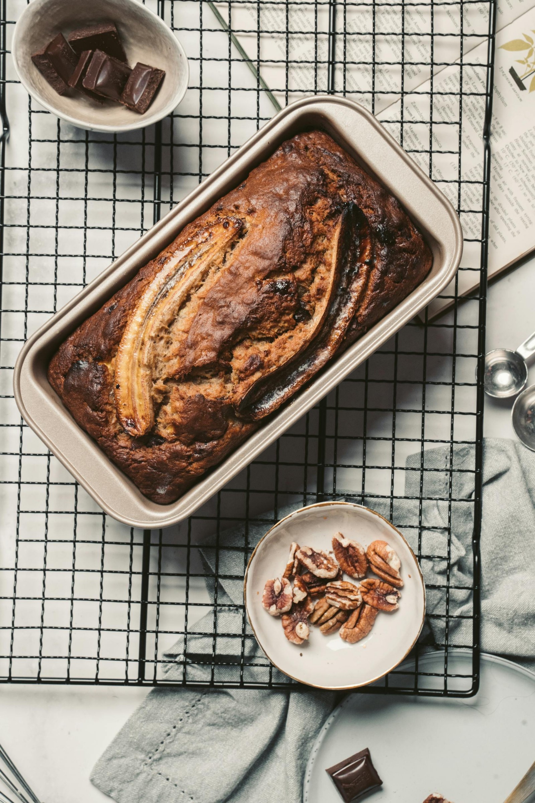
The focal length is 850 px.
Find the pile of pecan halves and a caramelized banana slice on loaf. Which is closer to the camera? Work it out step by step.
Pile of pecan halves: pixel (333, 590), depth ≈ 54.7 cm
Caramelized banana slice on loaf: pixel (159, 319), depth ≈ 48.4 cm
Compare the depths: 48.4 < 54.7
Closer to the camera: caramelized banana slice on loaf
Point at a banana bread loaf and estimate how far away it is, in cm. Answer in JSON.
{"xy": [237, 314], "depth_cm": 47.9}
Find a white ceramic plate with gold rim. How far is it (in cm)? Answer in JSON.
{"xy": [332, 648], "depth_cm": 55.0}
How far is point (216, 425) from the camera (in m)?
0.493
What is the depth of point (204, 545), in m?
0.570
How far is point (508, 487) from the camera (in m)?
0.574
